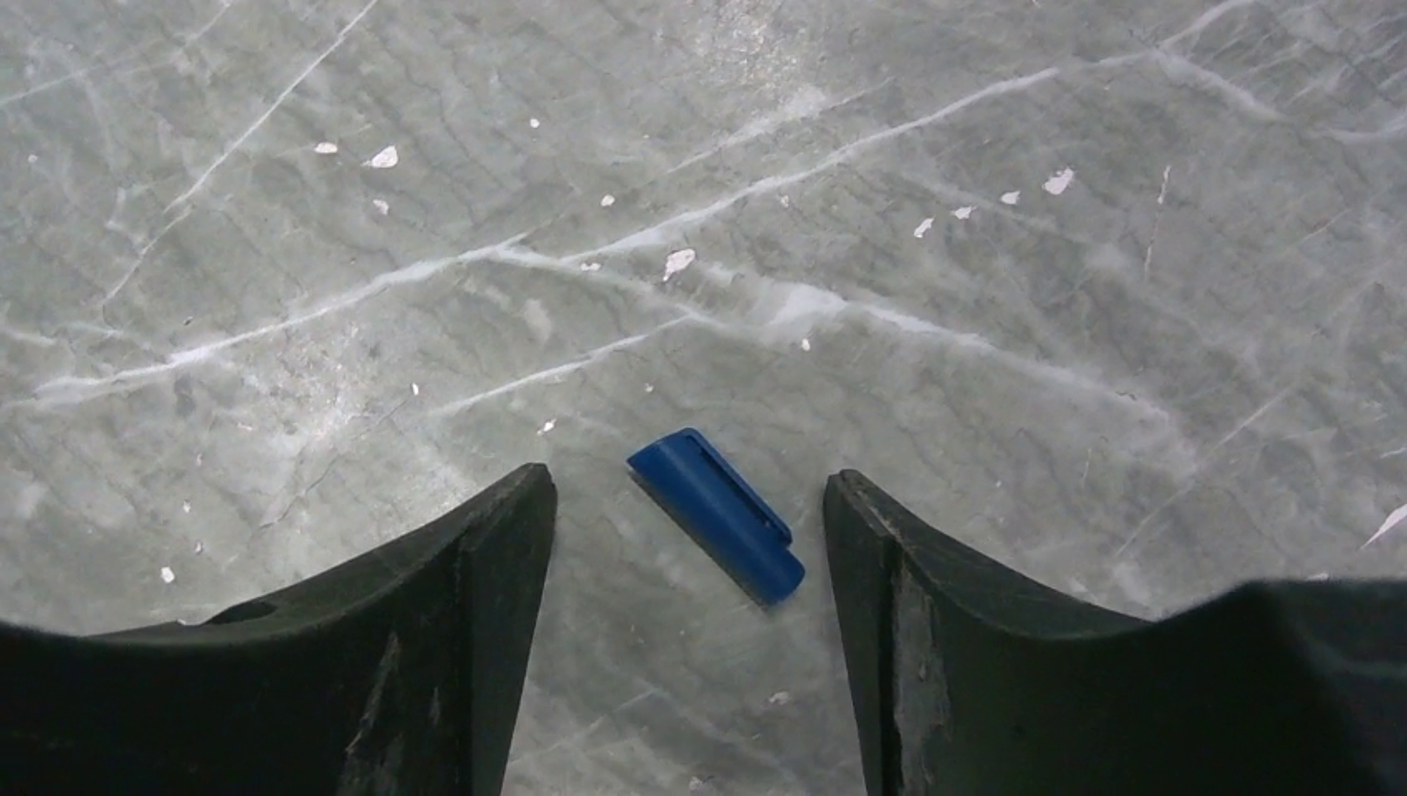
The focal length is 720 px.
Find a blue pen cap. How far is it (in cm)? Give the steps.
Position in the image: (691, 480)
Edge pixels: (655, 443), (795, 588)
Apparent size = √((795 − 655)² + (588 − 443)²) = 202 px
Physical size ≈ 4.2 cm
Distance from the camera = focal length × physical size ÷ apparent size = 720 × 4.2 ÷ 202 = 15.0 cm
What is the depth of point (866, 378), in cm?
15.3
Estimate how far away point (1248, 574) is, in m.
0.152
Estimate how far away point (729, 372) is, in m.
0.153
